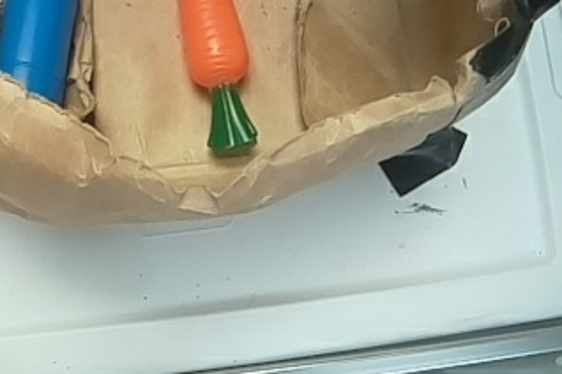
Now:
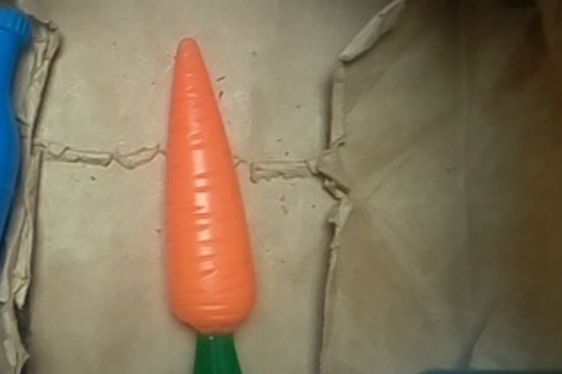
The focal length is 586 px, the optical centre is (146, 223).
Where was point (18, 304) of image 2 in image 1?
[87, 79]
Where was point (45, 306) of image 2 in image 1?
[104, 91]
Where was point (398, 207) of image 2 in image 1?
[346, 1]
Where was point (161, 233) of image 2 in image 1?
[180, 36]
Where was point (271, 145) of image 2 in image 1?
out of view
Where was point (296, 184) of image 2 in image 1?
out of view
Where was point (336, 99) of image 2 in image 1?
out of view
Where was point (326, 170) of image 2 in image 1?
out of view
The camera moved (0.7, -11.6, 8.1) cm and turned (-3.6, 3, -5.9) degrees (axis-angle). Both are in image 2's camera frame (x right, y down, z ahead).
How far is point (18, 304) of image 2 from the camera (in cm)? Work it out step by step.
Match in image 1: (87, 79)
Lens distortion: small
Corrected for the turn = (87, 79) rotated by (3.6, -3, 5.9) degrees = (72, 31)
Disparity in y = 31 - 304 = -273 px
Pixels from centre = 31 - 223 = -192 px
Depth = (focal length * move down - pixels from centre * move ahead) / disparity = (586 * (-11.6) - (-192) * 8.1) / (-273) = (-6797.6 - (-1555.2)) / (-273) = -5242.4 / (-273) = 19.2 cm
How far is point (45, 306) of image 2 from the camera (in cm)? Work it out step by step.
Match in image 1: (104, 91)
Lens distortion: small
Corrected for the turn = (104, 91) rotated by (3.6, -3, 5.9) degrees = (88, 46)
Disparity in y = 46 - 306 = -260 px
Pixels from centre = 46 - 223 = -177 px
Depth = (focal length * move down - pixels from centre * move ahead) / disparity = (586 * (-11.6) - (-177) * 8.1) / (-260) = (-6797.6 - (-1433.7)) / (-260) = -5363.9 / (-260) = 20.6 cm
